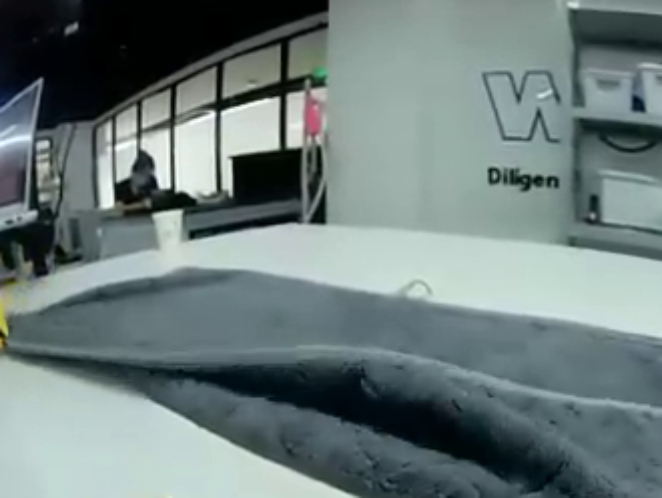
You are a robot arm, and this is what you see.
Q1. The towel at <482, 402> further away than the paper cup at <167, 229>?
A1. no

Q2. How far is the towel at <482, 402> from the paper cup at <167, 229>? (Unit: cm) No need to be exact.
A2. 86 cm

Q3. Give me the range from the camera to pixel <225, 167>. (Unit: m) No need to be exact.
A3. 4.75 m

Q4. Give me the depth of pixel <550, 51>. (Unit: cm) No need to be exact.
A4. 218 cm

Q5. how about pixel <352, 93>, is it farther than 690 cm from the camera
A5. no

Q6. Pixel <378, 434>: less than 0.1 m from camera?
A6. no

